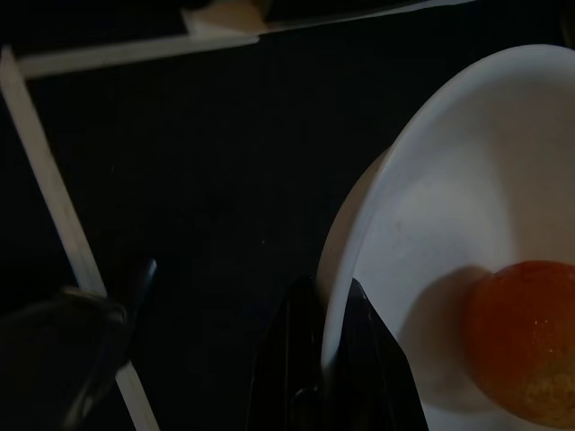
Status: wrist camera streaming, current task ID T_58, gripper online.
> Where along the depth axis is the orange-red fruit at (526, 337), counting from the camera in m? Round it.
0.11 m
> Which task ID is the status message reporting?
The status message reports task ID T_58.
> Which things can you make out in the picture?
A white bowl, a round orange-red fruit, dark gripper fingers, pale strips on a black surface, and a blurry dark object at lower left.
> Does the white bowl at (449, 234) or the surface at (120, 403) sit farther from the camera?
the surface at (120, 403)
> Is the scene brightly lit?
No, it's quite dark.
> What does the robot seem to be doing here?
It seems to be handling a bowl or the item inside it, perhaps picking it up or having just placed it.
